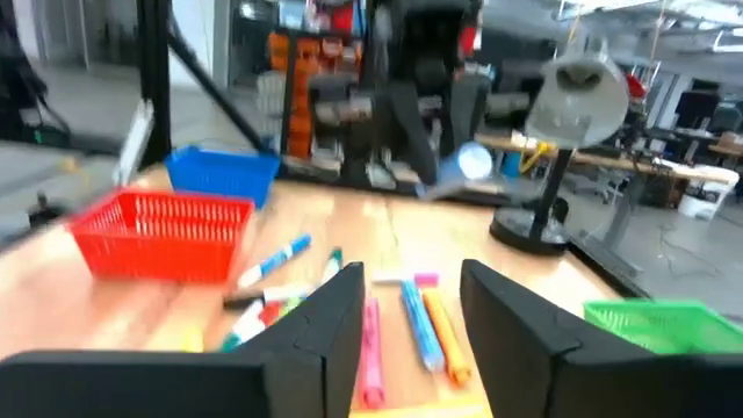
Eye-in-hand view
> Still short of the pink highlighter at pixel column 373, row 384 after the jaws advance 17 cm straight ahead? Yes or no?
No
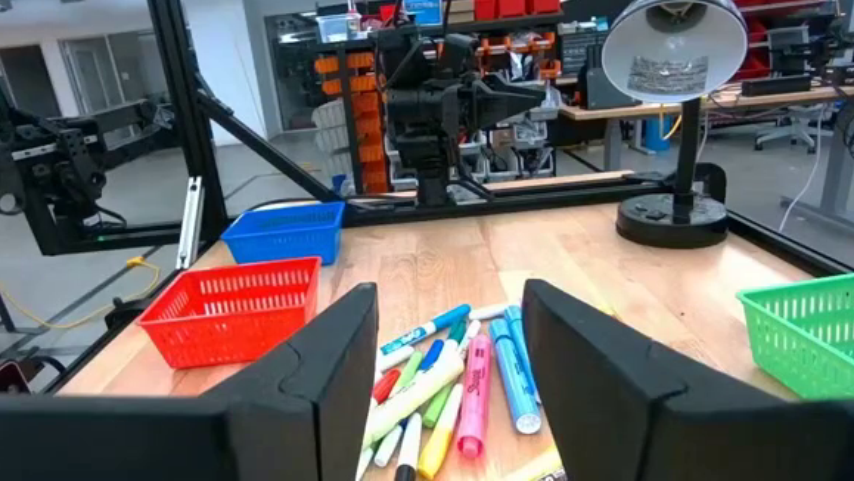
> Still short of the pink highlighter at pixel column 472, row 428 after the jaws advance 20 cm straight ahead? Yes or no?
No
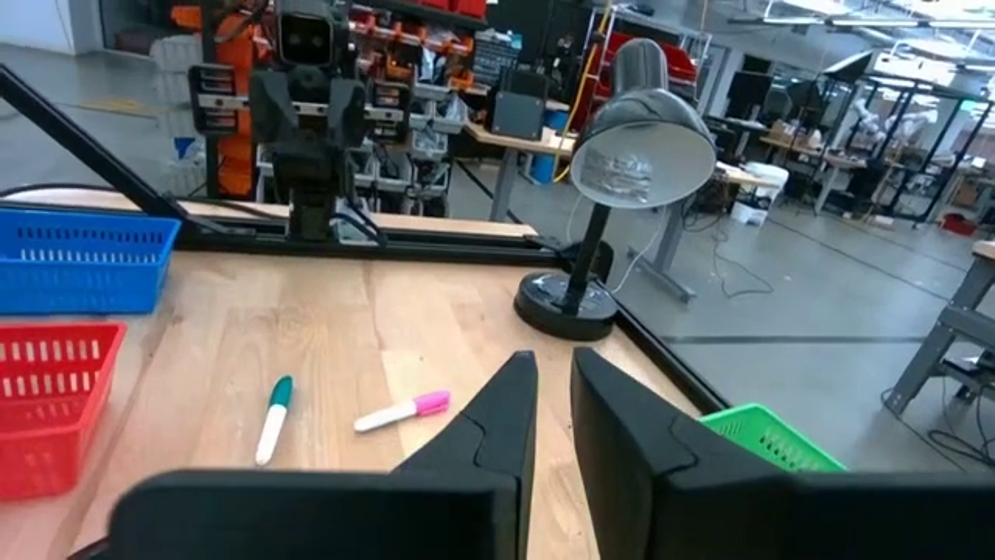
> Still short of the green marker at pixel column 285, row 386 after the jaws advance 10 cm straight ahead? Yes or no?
Yes
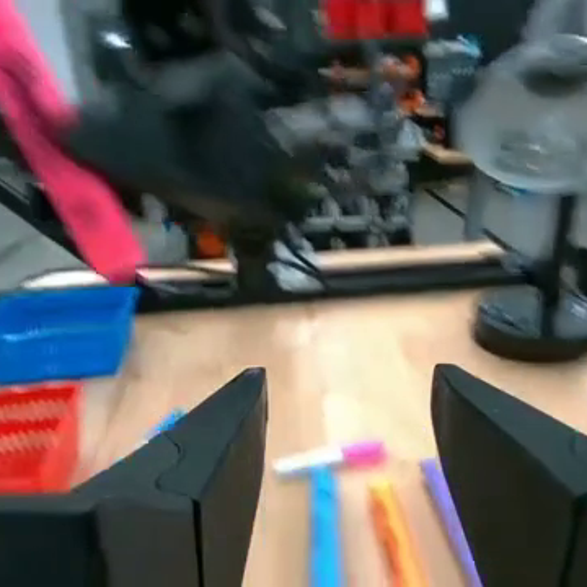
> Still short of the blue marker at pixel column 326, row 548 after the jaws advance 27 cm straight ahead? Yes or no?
No
